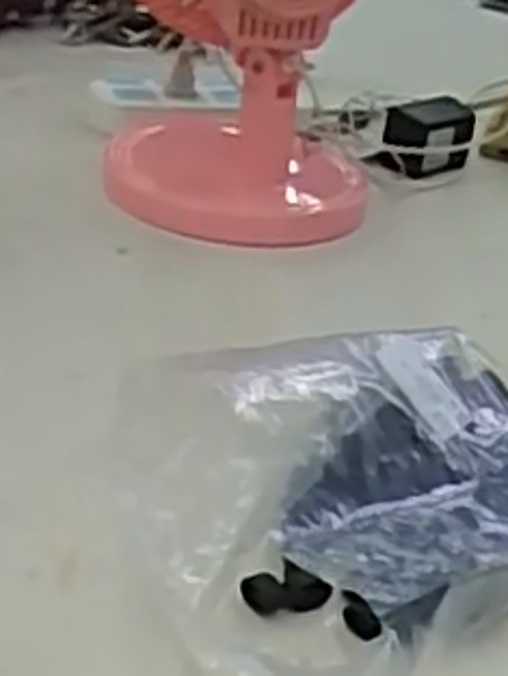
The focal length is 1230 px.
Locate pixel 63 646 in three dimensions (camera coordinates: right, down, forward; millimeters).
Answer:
(-72, 118, 465)

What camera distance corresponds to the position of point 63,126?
3.328 ft

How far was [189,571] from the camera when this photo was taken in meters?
0.494

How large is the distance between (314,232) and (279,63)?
0.394ft

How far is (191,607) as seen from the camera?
19.00 inches

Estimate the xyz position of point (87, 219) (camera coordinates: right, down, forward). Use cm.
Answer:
(-11.1, -7.9, 83.4)

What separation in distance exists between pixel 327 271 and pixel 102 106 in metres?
0.276

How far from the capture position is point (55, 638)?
46.9 cm

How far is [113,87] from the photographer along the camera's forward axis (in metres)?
1.042

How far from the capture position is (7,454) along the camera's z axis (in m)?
0.578

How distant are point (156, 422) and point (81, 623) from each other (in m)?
0.092

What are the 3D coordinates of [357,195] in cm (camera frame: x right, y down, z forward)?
(7.6, -10.3, 90.3)

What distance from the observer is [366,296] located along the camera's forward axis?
0.821 meters

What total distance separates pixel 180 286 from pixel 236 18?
0.582ft

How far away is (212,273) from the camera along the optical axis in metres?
0.828

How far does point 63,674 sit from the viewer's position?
0.453 metres

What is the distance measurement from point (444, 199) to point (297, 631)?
56.6 centimetres
